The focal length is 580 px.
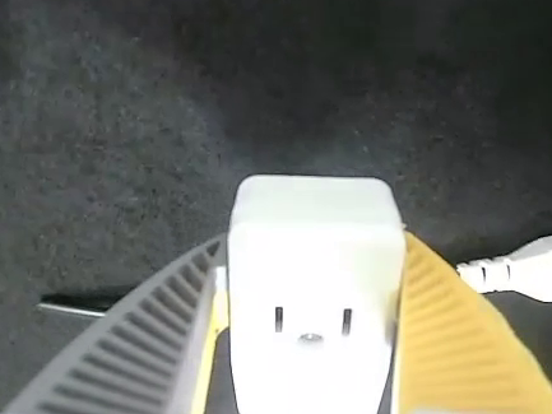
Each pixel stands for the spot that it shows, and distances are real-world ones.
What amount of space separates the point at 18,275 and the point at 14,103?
0.06m

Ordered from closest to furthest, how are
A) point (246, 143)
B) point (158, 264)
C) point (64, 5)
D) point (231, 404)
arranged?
point (64, 5)
point (246, 143)
point (158, 264)
point (231, 404)

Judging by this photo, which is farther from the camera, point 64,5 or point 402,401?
point 64,5

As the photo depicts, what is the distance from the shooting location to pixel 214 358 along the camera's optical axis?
20.2 cm

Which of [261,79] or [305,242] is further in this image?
[261,79]

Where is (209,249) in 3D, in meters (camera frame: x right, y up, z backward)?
(-0.014, -0.009, -0.123)

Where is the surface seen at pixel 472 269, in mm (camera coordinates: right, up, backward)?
(60, -19, -179)

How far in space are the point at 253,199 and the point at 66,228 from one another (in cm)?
8.2

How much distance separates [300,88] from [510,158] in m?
0.06

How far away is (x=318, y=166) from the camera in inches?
6.42

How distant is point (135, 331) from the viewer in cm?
9.9

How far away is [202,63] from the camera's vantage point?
0.15 metres

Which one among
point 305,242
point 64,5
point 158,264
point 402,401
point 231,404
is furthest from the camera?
point 231,404

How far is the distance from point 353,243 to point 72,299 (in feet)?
0.37

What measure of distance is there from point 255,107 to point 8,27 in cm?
6.4

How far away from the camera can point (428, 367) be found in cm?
9.3

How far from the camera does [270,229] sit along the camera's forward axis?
0.353ft

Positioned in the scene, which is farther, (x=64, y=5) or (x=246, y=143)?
(x=246, y=143)

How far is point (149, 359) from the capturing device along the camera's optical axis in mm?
93

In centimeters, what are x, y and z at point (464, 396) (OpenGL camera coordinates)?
(2.7, -2.7, -8.6)

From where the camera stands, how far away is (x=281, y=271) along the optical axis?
0.11 m

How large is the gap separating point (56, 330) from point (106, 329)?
0.11m

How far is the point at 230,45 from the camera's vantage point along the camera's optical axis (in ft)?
0.47
